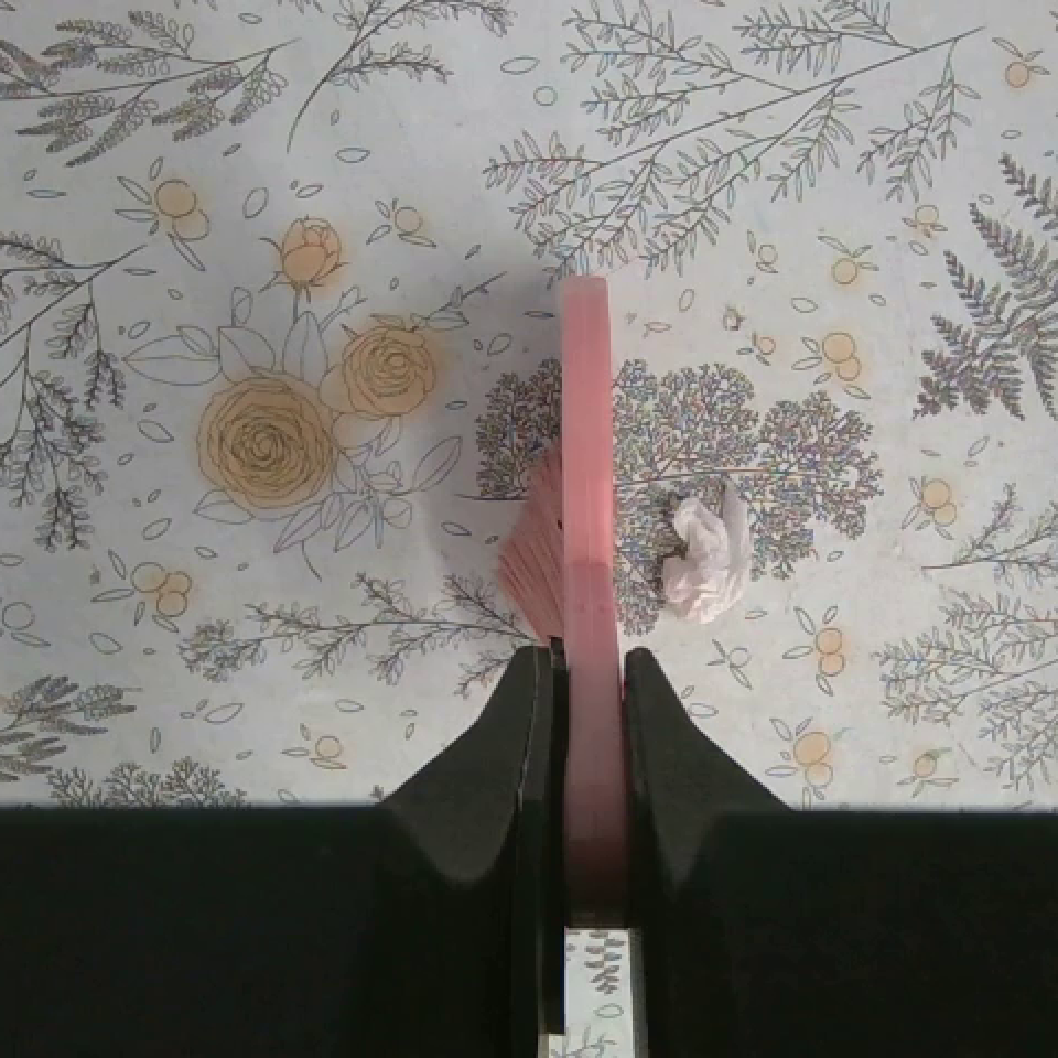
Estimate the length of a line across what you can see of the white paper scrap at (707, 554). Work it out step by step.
Physical span ≈ 3.6 cm
Endpoints: (707, 508), (707, 622)
Apparent span = 622 - 508 = 114 px
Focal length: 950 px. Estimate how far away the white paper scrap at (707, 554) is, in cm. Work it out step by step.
Depth = focal length · physical span / apparent span = 950 · 3.6 / 114 = 30.0 cm
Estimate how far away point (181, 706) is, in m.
0.278
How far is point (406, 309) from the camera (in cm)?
27.9
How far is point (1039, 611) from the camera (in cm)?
33.0
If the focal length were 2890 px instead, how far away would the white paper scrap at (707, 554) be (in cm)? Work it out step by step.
Depth = focal length · physical span / apparent span = 2890 · 3.6 / 114 = 91.3 cm
